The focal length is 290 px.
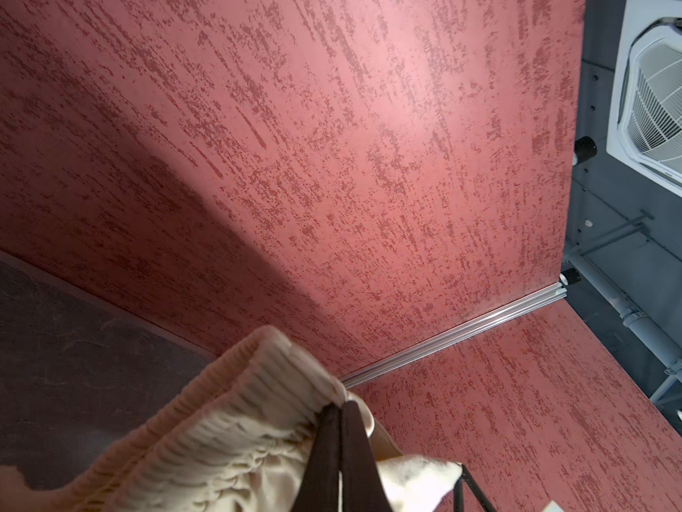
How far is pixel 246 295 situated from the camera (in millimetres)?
663

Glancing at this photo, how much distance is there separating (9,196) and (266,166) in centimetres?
39.0

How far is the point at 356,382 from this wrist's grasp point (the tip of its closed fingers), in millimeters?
1019

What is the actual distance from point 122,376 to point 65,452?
132 mm

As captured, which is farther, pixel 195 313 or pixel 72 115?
pixel 195 313

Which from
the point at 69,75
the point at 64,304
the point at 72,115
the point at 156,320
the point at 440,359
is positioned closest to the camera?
the point at 69,75

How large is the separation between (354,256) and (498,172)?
0.319 meters

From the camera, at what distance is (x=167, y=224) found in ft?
1.664

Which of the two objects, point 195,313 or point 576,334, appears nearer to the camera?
point 195,313

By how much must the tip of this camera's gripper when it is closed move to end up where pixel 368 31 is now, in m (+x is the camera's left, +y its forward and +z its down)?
(-0.036, 0.268, -0.316)

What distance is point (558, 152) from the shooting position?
0.533 meters

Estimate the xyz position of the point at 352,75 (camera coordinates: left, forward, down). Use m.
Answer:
(-0.016, 0.393, -0.231)

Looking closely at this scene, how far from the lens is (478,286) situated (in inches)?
31.59

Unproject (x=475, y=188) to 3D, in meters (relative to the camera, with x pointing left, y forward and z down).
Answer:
(-0.259, 0.555, -0.122)

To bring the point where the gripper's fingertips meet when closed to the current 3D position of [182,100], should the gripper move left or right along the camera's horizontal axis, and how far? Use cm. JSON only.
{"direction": "left", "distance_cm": 21.2}

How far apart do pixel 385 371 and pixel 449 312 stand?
313 mm

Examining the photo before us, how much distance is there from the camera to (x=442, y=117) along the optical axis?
0.451 metres

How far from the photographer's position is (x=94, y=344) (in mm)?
543

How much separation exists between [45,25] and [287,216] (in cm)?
35.9

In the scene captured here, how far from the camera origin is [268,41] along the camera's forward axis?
35.5 cm

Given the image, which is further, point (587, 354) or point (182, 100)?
point (587, 354)

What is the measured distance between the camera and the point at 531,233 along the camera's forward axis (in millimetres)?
675

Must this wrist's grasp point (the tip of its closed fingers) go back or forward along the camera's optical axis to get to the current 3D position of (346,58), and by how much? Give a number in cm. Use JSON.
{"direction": "forward", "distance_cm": 28.4}

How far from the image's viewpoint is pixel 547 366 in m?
0.801

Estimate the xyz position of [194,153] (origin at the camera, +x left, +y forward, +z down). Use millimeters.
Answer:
(221, 432, -144)

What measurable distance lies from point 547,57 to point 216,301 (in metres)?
0.736

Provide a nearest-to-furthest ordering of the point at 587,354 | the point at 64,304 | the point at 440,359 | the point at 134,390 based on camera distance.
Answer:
the point at 64,304 → the point at 134,390 → the point at 587,354 → the point at 440,359
